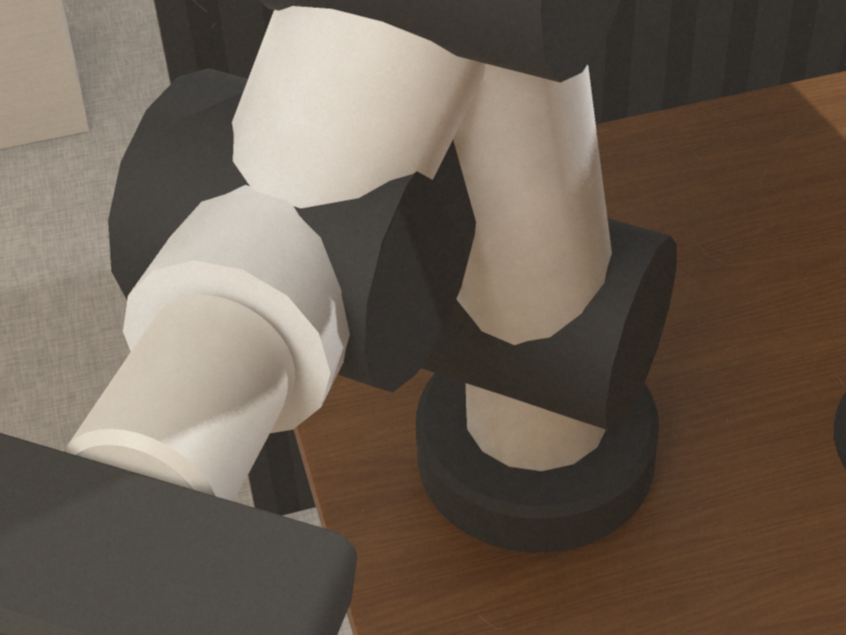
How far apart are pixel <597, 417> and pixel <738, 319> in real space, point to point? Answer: 7.9 in
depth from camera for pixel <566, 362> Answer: 24.4 in
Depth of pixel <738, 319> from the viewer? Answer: 31.7 in
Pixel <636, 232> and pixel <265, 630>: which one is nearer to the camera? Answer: Pixel <265, 630>
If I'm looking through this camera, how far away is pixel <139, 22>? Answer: 86.5 in
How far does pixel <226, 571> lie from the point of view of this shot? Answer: 15.0 in
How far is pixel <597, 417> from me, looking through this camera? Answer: 24.9 in
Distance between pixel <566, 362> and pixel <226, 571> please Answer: 10.5 in
